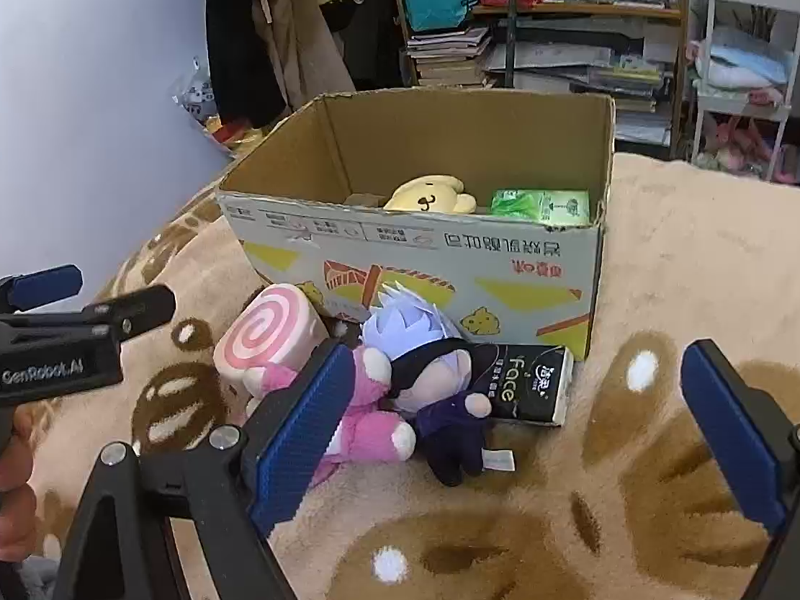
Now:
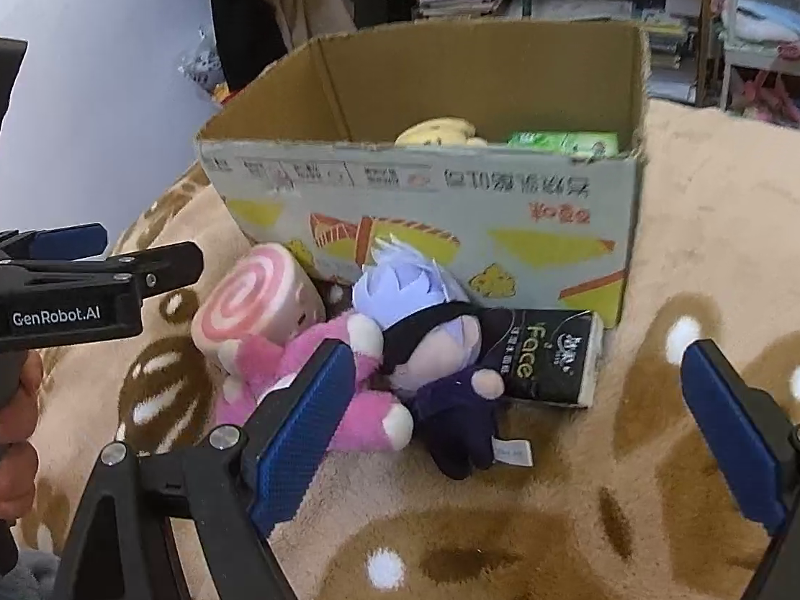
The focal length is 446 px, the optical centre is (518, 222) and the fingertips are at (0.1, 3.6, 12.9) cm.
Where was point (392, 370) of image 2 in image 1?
[397, 394]
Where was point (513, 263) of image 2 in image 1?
[498, 307]
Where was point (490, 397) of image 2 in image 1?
[480, 416]
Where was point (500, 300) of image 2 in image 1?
[486, 337]
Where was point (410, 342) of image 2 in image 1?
[413, 371]
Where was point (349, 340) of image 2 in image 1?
[365, 369]
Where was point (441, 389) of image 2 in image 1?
[439, 410]
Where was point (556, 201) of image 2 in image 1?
[534, 259]
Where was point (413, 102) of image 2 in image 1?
[408, 159]
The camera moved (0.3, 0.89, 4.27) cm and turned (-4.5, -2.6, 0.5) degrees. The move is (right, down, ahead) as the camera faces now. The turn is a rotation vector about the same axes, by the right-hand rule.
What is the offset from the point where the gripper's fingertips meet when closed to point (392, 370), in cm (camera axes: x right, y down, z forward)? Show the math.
In image 1: (397, 394)
Lens distortion: significant, but it mostly cancels in the depth
With the camera's turn undone = (397, 394) rotated by (4.5, 2.6, -0.5) degrees = (423, 354)
Disparity in x = 423 - 392 = 31 px
Pixels from centre = 423 - 518 = -95 px
Depth = (focal length * move right - pixels from centre * move ahead) / disparity = (446 * 0.3 - (-95) * 4.27) / 31 = (133.8 - (-405.65)) / 31 = 539.45 / 31 = 17.4 cm
Right of the camera ~ -5.3 cm
Down from the camera ~ 6.2 cm
From the fingertips = (right, down, depth) - fingertips = (-5.3, 6.2, 17.4) - (0.1, 3.6, 12.9) = (-5.4, 2.6, 4.5) cm
Between the fingers? no
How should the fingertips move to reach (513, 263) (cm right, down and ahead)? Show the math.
In image 1: (498, 307)
Lens distortion: small
With the camera's turn undone = (498, 307) rotated by (4.5, 2.6, -0.5) degrees = (519, 271)
Disparity in y = 271 - 263 = 8 px, too small to triangulate
Depth ~ 20.2 cm
Right of the camera = (x - centre x) * depth / focal length = (513 - 518) * 20.2 / 446 = -0.2 cm
Down from the camera = (y - centre y) * depth / focal length = (263 - 222) * 20.2 / 446 = 1.9 cm
From the fingertips = (right, down, depth) - fingertips = (-0.2, 1.9, 20.2) - (0.1, 3.6, 12.9) = (-0.3, -1.7, 7.3) cm
Between the fingers? no
